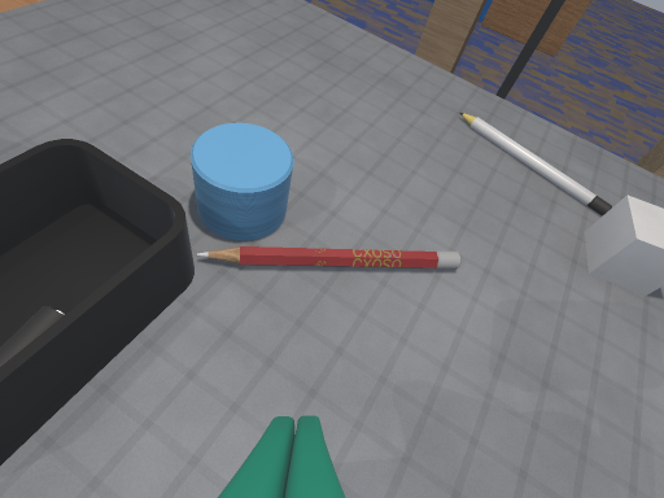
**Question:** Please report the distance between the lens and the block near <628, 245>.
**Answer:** Approx. 22.7cm

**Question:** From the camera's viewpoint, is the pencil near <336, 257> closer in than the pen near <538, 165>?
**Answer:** Yes

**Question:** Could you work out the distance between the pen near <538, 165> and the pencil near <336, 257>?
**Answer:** Approx. 19.3cm

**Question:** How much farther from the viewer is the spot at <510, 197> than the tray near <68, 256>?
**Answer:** Approx. 9.4cm

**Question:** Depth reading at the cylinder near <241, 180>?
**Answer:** Approx. 18.6cm

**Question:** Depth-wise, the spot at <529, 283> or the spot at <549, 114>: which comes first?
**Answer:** The spot at <529, 283>

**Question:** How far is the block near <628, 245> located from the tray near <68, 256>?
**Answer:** Approx. 30.3cm

